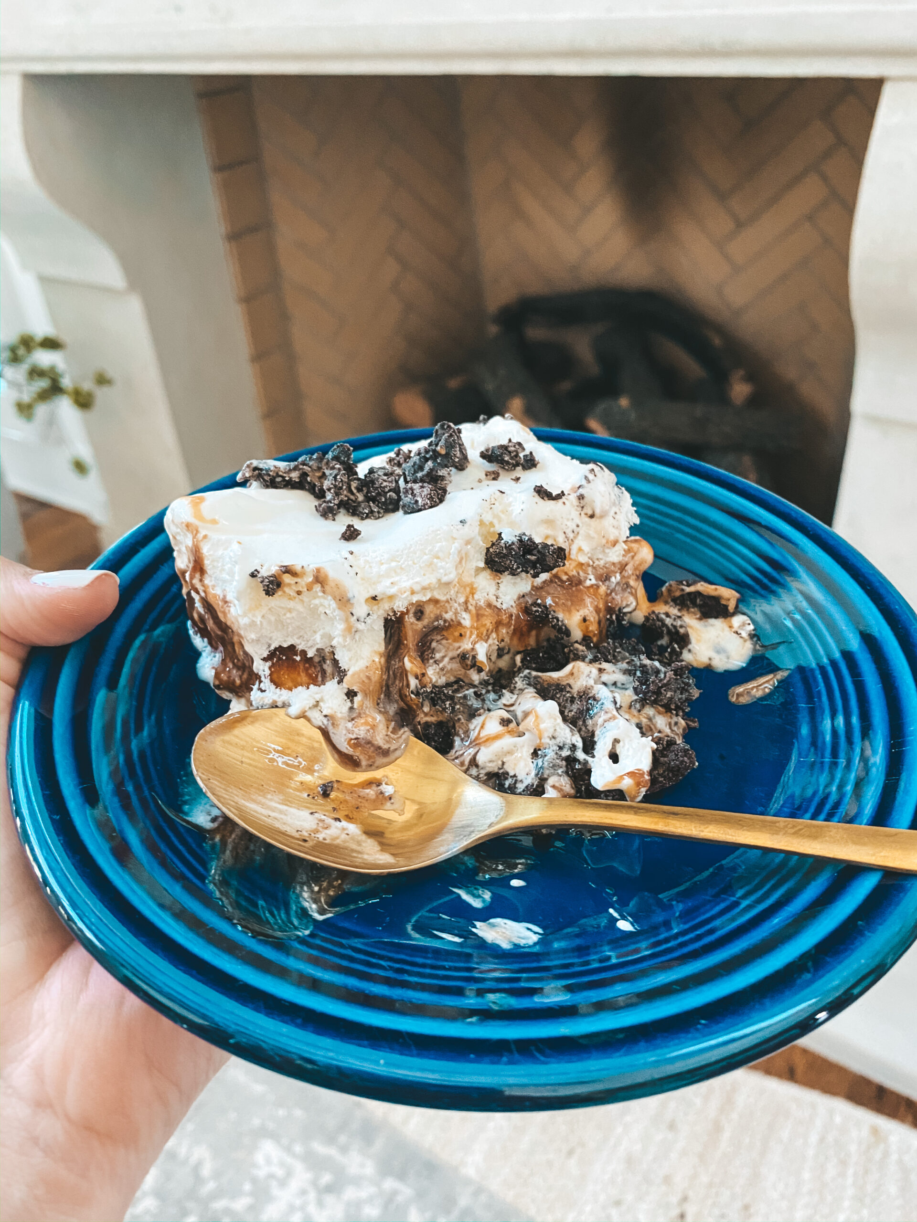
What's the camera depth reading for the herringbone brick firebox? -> approximately 1.84 meters
